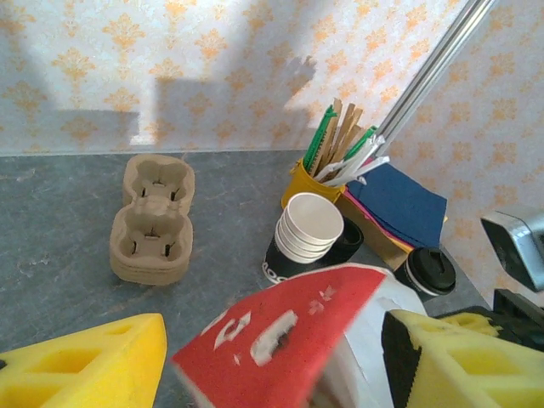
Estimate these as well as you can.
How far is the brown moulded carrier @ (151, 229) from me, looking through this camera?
~50.0 centimeters
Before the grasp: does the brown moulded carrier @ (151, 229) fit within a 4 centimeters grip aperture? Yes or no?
No
